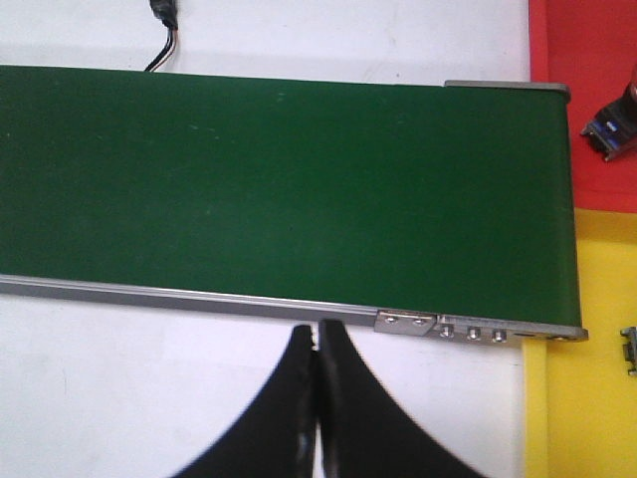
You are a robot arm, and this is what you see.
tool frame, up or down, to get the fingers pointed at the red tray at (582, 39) up
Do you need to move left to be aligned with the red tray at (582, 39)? no
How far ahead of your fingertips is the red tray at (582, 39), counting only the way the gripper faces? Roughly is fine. 34 centimeters
